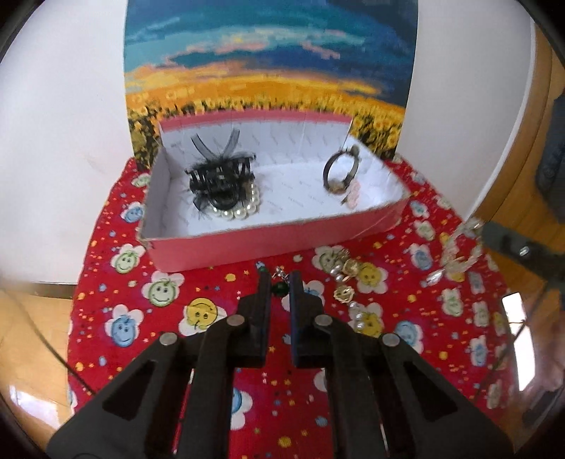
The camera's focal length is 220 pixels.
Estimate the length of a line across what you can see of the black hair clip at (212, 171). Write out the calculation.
Actual size: about 7.2 cm
Edges: (189, 175), (250, 166)
Size in the image = sqrt((250 - 189)^2 + (175 - 166)^2) = 62 px
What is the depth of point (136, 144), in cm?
26.7
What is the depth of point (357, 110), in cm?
32.1
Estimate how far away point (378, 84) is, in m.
0.293
